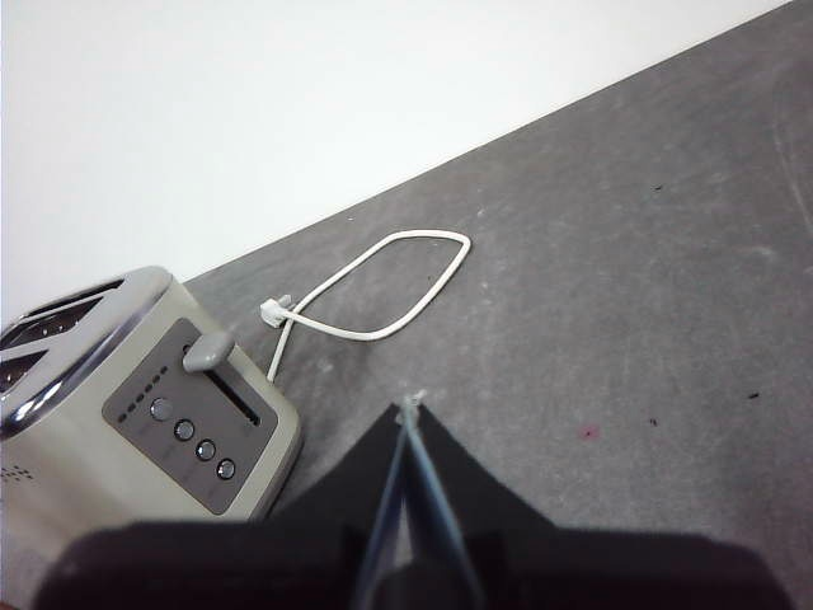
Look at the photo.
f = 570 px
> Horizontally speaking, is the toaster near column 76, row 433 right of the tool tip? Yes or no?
No.
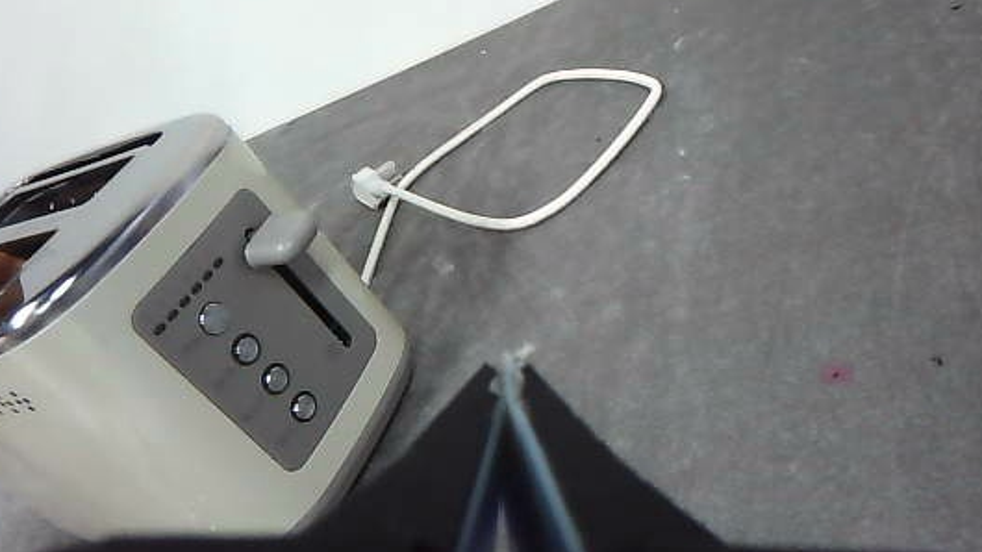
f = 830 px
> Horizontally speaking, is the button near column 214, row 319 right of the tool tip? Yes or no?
No.
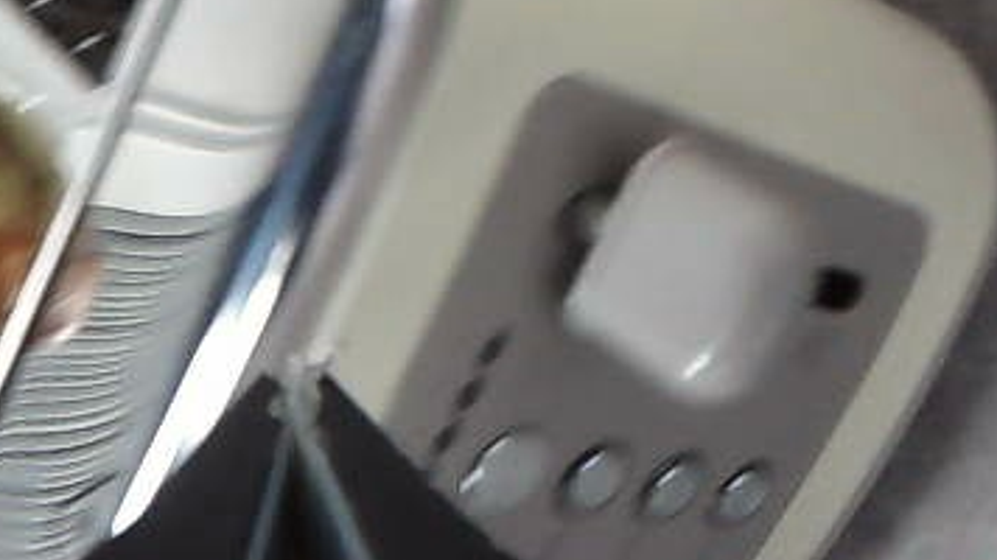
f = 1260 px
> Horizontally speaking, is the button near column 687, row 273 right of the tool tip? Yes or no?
Yes.
